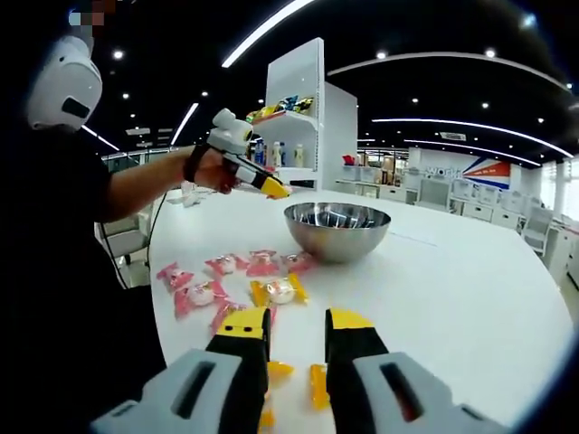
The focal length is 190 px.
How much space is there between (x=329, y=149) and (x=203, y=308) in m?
3.122

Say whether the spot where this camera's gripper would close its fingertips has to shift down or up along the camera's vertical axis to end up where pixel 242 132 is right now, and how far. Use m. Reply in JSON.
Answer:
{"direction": "up", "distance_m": 0.210}

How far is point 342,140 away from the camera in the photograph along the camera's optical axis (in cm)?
318.9

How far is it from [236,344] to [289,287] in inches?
7.16

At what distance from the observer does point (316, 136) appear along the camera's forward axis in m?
1.275

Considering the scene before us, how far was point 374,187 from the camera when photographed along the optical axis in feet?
8.574

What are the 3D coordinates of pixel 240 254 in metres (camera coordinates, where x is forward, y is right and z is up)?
(0.368, -0.115, -0.074)

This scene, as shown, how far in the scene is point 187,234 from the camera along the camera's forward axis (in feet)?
1.511

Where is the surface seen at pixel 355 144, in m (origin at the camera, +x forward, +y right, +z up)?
(3.469, 1.132, 1.457)

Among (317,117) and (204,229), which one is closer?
(204,229)

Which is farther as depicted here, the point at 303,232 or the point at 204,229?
the point at 204,229

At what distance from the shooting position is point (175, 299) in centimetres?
20.4

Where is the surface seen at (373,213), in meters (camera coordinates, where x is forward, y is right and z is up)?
(0.376, 0.156, 0.008)

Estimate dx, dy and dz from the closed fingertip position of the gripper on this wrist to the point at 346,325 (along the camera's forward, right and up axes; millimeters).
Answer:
(-43, 13, 0)

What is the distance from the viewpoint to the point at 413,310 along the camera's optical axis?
0.657ft

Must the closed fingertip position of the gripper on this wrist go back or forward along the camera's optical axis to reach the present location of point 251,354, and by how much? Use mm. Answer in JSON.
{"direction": "back", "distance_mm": 72}

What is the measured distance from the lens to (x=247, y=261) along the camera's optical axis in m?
0.338

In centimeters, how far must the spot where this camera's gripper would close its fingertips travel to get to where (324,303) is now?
12.4

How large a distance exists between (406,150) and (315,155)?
20.483ft

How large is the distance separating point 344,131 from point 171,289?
3566 millimetres

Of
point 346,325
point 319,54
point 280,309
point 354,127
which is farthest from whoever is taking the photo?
point 354,127

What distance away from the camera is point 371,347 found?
0.208 feet

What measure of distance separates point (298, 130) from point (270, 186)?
118.7 centimetres

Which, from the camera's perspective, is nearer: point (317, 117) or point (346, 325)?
point (346, 325)

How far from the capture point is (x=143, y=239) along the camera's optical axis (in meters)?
1.364

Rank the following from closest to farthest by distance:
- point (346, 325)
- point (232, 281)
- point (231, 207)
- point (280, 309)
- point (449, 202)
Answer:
point (346, 325)
point (280, 309)
point (232, 281)
point (231, 207)
point (449, 202)

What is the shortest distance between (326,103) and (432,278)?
10.665 ft
